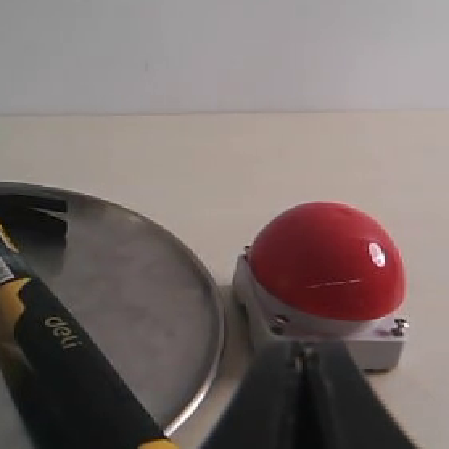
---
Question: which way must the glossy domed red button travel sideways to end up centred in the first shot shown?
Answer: left

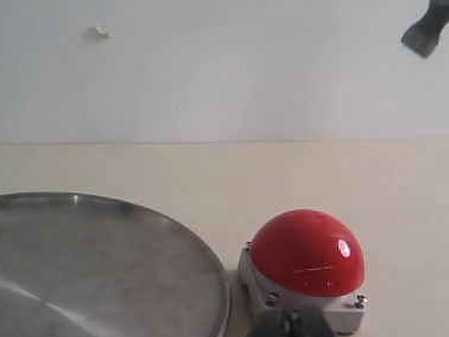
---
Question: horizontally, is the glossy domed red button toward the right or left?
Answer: right

